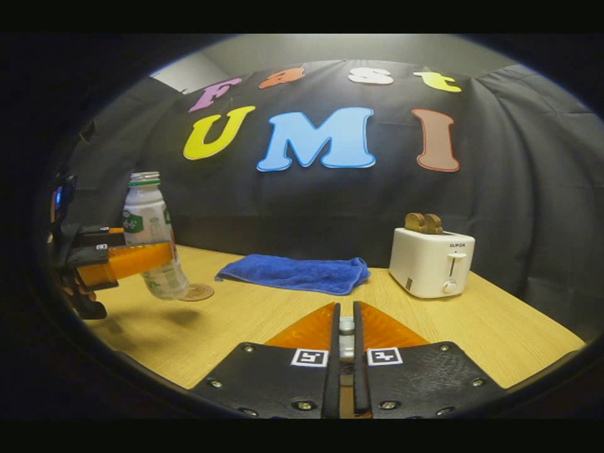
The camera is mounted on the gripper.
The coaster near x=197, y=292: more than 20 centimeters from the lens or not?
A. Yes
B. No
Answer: A.
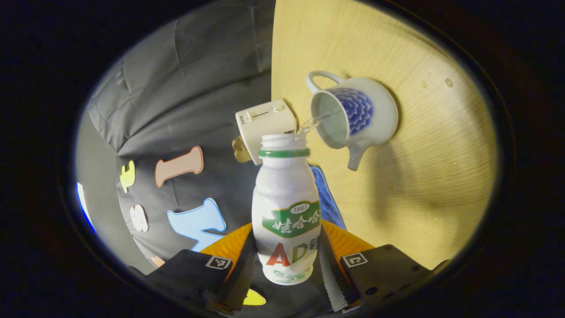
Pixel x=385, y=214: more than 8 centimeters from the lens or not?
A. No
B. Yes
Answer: B.
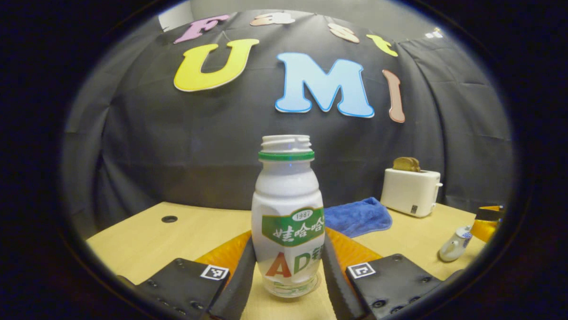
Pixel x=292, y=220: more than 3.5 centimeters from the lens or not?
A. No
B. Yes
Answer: B.
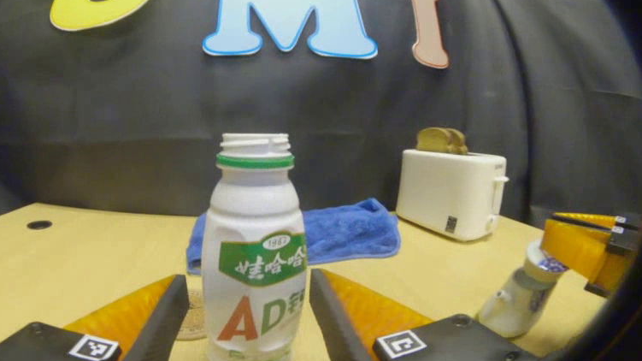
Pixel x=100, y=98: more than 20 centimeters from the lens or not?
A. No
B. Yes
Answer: B.
